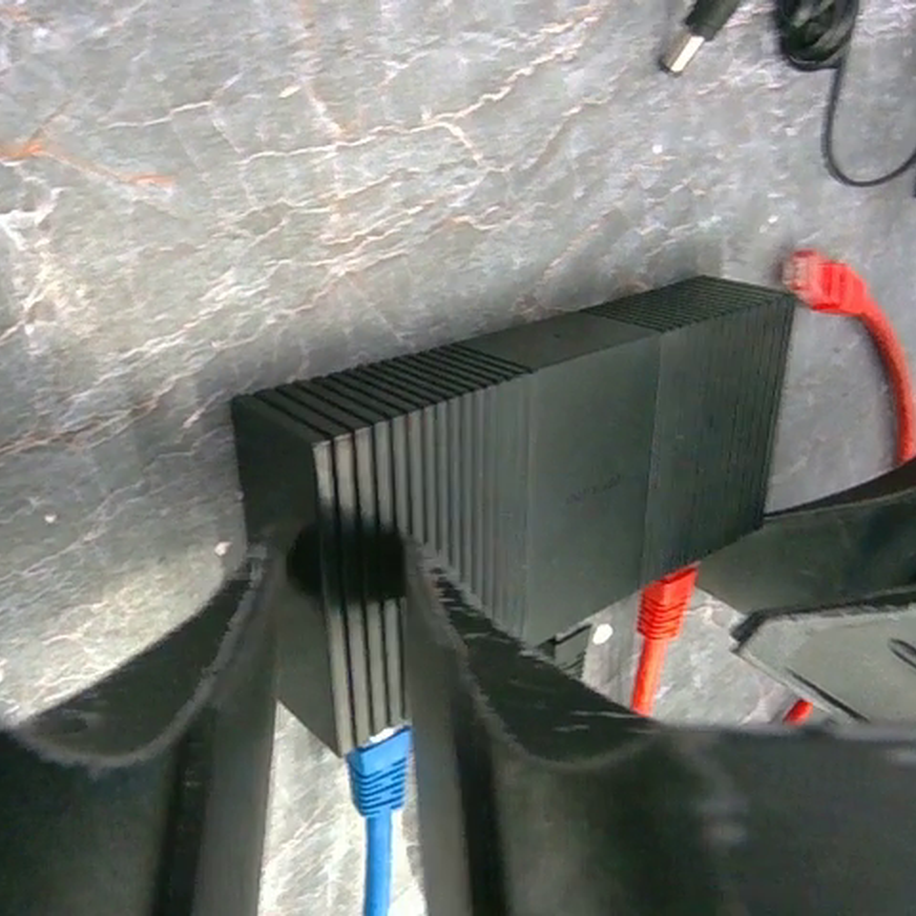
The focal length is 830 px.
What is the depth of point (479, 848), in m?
0.062
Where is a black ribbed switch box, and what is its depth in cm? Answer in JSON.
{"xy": [556, 443], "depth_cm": 16.7}
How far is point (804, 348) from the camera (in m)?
0.263
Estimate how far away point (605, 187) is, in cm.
18.9
